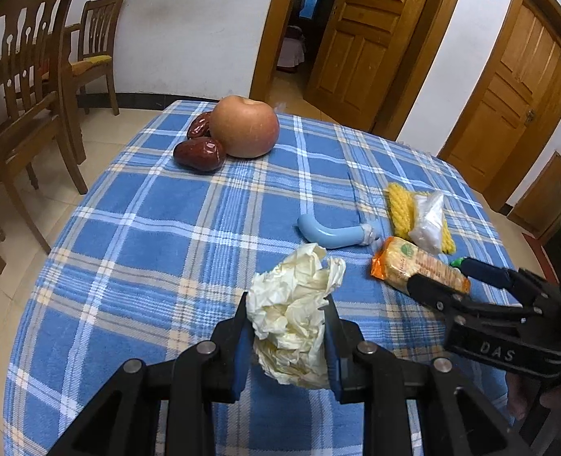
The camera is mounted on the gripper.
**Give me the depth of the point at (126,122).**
approximately 133.6 cm

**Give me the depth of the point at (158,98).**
approximately 140.9 cm

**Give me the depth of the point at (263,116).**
approximately 23.6 cm

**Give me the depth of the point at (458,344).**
approximately 9.9 cm

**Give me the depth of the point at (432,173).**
approximately 36.2 cm

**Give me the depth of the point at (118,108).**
approximately 144.2 cm

